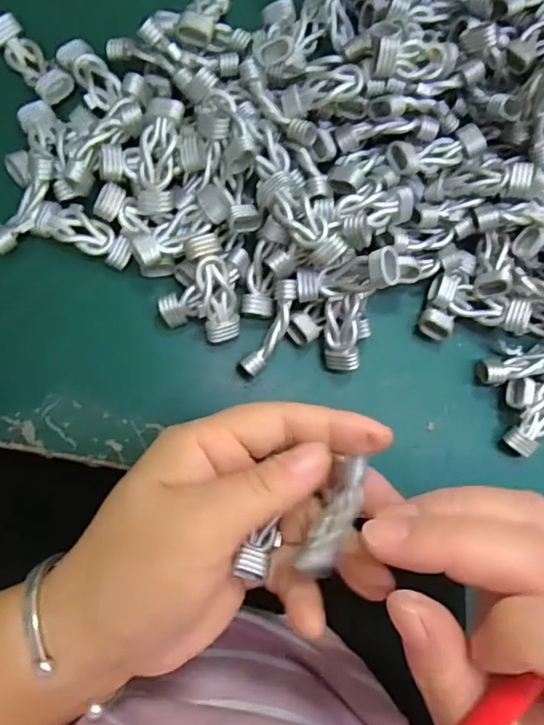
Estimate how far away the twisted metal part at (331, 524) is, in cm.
20.0
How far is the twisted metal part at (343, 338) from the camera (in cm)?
24.6
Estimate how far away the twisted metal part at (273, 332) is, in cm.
24.6
